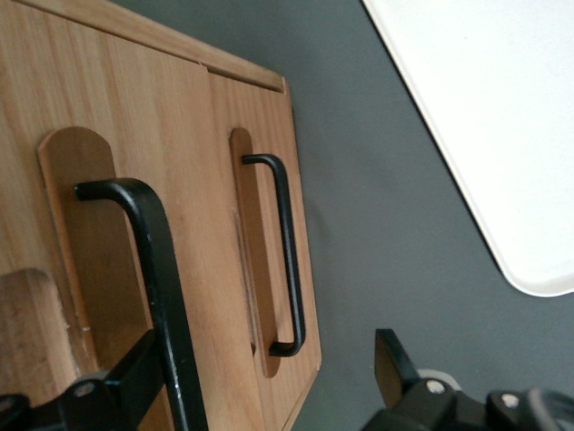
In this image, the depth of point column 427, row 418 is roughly 0.081m.
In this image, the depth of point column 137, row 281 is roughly 0.161m.
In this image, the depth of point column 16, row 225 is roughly 0.117m.
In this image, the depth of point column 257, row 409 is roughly 0.262m.
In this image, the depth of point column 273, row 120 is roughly 0.327m.
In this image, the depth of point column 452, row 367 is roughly 0.378m.
